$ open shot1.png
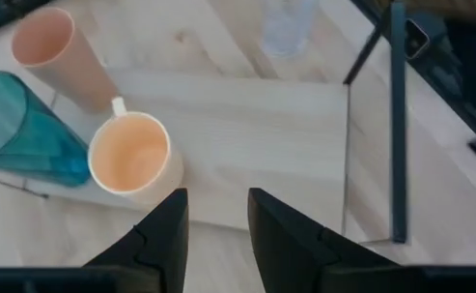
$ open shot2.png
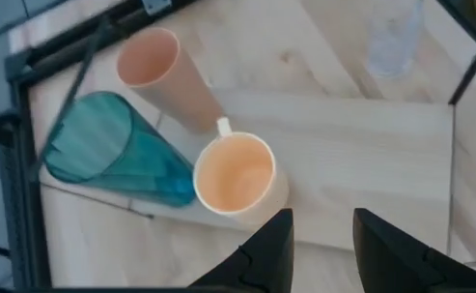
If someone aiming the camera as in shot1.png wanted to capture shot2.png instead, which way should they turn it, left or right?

Left

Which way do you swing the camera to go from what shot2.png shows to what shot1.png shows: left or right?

Right

